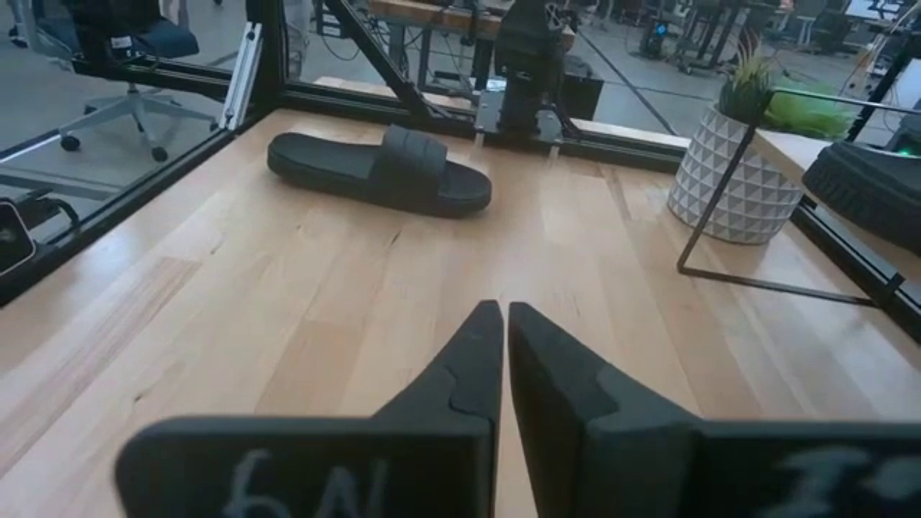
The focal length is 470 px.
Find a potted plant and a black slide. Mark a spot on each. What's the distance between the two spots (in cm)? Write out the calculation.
Potted plant: at (759, 200), depth ≈ 49.3 cm
Black slide: at (397, 174), depth ≈ 45.8 cm
Offset across the image ≈ 37.7 cm
Depth offset = 49.3 − 45.8 = 3.5 cm
Total distance = √(offset across the image² + depth offset²) = √(37.7² + 3.5²) = 37.9 cm
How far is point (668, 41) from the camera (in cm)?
433.6
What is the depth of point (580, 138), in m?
0.684
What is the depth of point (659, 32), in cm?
431.1
